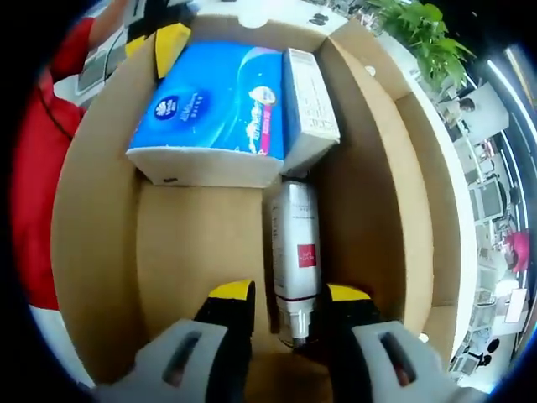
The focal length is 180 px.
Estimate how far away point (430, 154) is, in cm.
16.0
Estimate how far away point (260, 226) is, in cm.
13.8
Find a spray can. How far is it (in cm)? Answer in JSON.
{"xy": [295, 220], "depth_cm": 11.9}
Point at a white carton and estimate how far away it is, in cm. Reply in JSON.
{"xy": [312, 132], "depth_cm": 9.9}
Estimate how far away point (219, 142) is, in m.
0.08
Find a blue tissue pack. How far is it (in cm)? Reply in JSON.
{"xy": [210, 130], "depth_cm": 8.3}
